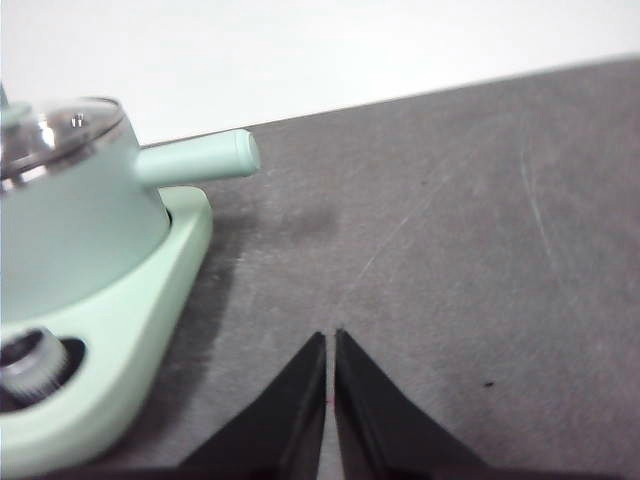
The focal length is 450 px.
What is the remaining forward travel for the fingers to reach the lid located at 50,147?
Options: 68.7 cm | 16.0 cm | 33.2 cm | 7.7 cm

16.0 cm

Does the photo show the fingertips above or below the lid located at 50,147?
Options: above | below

below

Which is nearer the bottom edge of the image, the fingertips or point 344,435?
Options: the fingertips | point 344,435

point 344,435

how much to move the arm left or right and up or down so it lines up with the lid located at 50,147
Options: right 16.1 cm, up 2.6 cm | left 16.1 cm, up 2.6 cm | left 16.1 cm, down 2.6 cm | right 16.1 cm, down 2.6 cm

left 16.1 cm, up 2.6 cm

